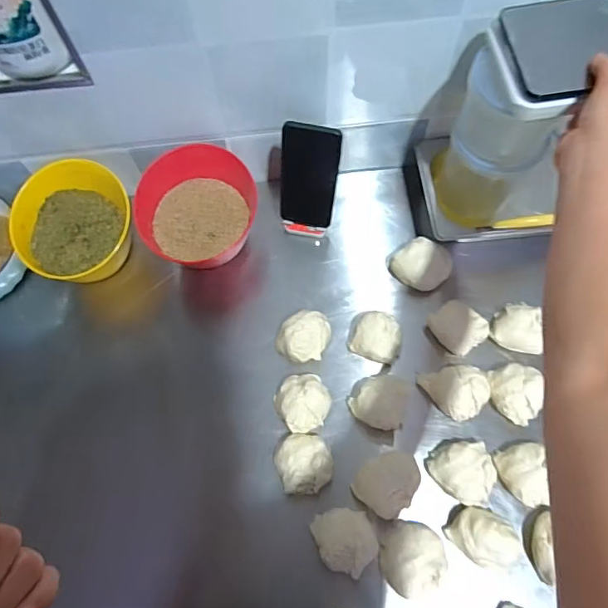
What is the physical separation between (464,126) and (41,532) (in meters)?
0.803

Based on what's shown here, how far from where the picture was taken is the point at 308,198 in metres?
0.652

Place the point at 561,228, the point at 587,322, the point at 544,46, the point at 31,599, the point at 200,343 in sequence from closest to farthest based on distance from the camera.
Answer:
the point at 31,599 < the point at 587,322 < the point at 561,228 < the point at 544,46 < the point at 200,343

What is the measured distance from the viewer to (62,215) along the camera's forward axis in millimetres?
646

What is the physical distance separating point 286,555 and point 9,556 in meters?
0.498

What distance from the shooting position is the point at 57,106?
1.988 ft

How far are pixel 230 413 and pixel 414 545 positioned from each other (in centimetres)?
45.7

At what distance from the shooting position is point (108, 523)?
0.752m

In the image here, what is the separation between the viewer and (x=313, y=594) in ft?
2.051

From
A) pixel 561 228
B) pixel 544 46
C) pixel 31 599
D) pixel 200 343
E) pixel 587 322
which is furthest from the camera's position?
pixel 200 343

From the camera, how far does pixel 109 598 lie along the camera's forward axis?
0.739m

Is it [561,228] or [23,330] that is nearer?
[561,228]

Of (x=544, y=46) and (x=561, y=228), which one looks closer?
(x=561, y=228)

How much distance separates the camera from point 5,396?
2.102 ft

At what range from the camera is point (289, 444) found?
0.564m

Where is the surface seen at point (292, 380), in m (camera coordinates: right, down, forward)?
(-0.016, 0.099, 0.603)

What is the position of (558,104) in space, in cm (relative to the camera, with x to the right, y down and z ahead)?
(24.9, -19.6, 46.0)

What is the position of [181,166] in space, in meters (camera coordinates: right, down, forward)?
(-0.171, -0.191, 0.640)

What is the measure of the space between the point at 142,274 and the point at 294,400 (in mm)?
326

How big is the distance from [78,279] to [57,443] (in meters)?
0.248

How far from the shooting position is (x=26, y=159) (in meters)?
0.656

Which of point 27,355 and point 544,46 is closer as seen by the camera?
point 544,46

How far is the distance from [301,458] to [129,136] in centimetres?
50.3
